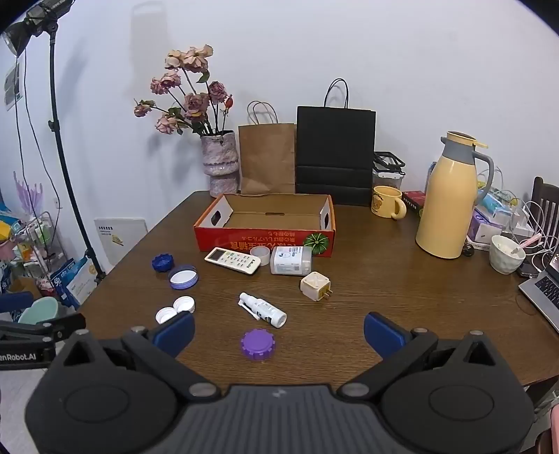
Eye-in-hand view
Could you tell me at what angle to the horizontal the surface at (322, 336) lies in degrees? 0 deg.
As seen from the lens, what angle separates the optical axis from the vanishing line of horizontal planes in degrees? 28 deg.
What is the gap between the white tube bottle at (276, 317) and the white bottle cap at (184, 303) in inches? 3.4 in.
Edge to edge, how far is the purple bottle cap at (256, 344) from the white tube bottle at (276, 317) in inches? 0.8 in.
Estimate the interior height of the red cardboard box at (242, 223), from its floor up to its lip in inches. 2.7 in.
